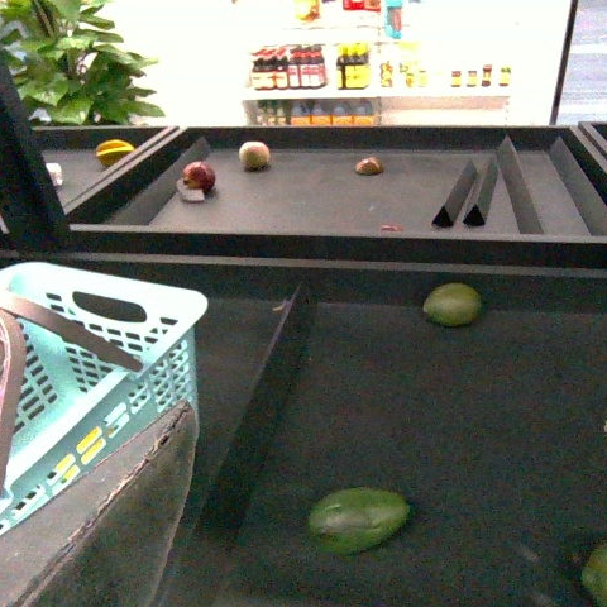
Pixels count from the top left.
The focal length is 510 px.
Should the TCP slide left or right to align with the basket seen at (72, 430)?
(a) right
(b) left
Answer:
(b)
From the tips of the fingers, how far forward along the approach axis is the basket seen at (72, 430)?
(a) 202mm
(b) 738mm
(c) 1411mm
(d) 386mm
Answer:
(a)
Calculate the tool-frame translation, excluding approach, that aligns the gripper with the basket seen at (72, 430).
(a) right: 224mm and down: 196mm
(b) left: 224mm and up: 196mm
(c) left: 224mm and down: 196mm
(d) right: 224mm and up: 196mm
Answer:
(c)
